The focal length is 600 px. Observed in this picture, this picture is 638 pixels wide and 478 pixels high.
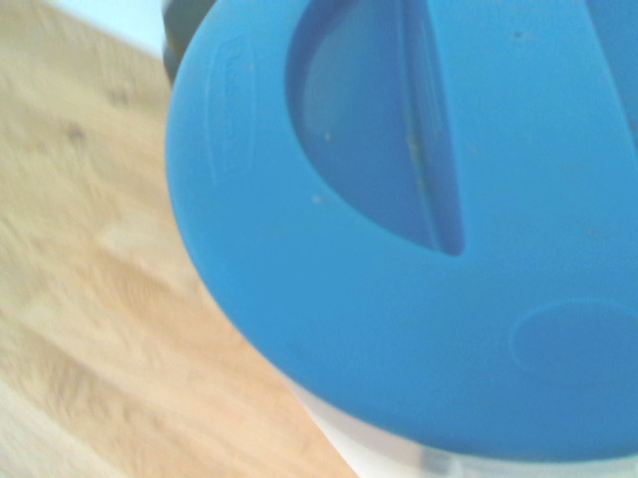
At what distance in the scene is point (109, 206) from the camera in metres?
0.61

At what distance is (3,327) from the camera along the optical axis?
54.8 centimetres

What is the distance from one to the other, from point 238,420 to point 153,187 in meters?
0.26

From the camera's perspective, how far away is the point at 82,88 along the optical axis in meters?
0.68

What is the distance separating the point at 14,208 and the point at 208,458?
323 mm

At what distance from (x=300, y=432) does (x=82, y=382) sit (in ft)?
0.63

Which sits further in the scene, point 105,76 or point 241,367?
point 105,76

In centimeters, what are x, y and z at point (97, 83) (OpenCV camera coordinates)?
(-24.9, -17.0, 68.3)

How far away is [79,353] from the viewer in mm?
534

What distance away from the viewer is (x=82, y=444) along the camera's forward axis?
49.4 centimetres

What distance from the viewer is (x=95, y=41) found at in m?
0.71

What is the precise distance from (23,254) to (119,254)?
0.09m

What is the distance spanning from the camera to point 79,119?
2.167 ft

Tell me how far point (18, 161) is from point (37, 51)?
154mm

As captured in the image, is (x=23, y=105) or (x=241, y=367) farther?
(x=23, y=105)

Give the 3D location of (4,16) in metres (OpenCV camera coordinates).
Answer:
(-0.381, -0.264, 0.735)

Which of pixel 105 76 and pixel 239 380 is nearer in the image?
pixel 239 380

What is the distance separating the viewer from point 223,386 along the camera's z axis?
1.696 ft

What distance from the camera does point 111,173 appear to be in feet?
2.07

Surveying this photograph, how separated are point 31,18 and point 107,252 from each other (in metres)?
0.34

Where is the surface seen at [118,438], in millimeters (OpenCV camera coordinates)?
(-164, 167, 496)
